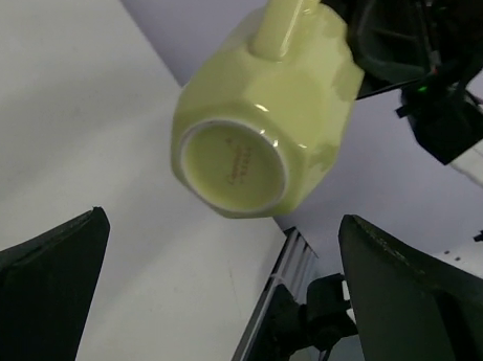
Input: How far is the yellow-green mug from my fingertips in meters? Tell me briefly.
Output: Close to 0.04m.
